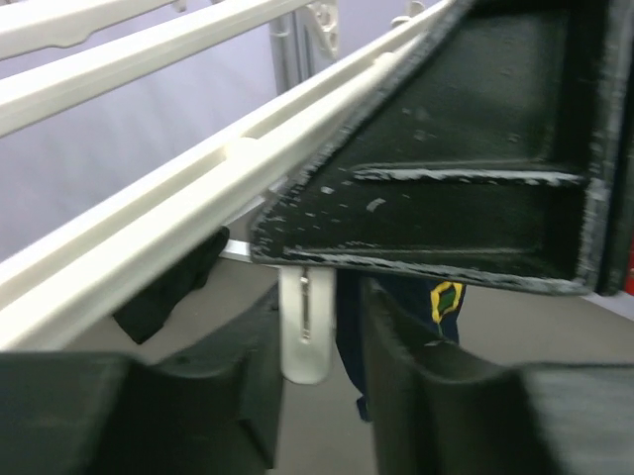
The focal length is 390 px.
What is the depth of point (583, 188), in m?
0.077
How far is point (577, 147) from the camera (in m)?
0.078
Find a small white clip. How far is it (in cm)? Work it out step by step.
Position in the image: (307, 287)
Opposite edges: (281, 325), (334, 325)
Span in pixels = 334 - 281 = 53 px
True span ~ 1.6 cm
Depth = focal length * true span / span in pixels = 390 * 1.6 / 53 = 11.8 cm
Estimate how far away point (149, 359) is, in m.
0.553
